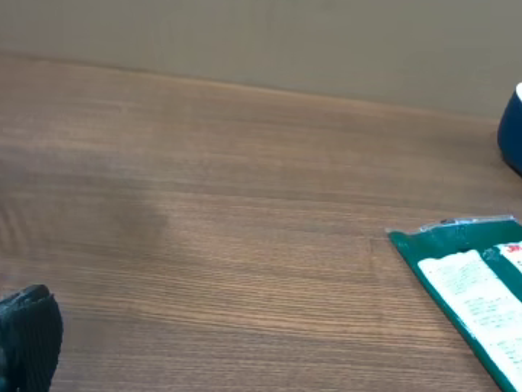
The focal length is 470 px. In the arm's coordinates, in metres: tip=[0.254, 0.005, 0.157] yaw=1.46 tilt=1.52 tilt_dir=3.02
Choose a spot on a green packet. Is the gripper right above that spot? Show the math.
Green packet: pixel (493, 295)
Going straight down, the gripper lands: below the image
Offset right in the image ≈ 0.160 m
Offset up in the image ≈ 0.172 m
Image right, in the arm's axes = (cos(yaw), sin(yaw)) = (cos(1.46), sin(1.46)) = (0.111, 0.994)
Image up, in the arm's axes = (-sin(yaw), cos(yaw)) = (-0.994, 0.111)
Move = offset right × image right + offset up × image up = 0.160 × (0.111, 0.994) + 0.172 × (-0.994, 0.111) = (-0.153, 0.178) m
Goal = tip + move = (0.254, 0.005) + (-0.153, 0.178) = (0.101, 0.183) m
Length of the move = √((-0.153)² + 0.178²) = 0.235 m
Lined up (within 0.02 m)? 0.235 ≥ 0.02, so no
